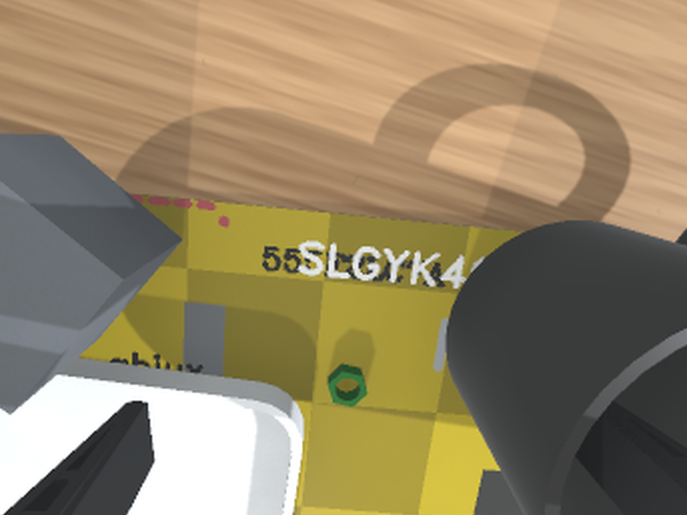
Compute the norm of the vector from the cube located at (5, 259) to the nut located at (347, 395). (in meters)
0.115m.
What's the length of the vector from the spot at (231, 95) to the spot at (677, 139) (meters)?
0.145m.
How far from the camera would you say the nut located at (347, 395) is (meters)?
0.175m.
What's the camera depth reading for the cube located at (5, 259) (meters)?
0.112m.
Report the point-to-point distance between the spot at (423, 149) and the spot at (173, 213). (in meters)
0.086m.
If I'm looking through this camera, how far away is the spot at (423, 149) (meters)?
0.161m.
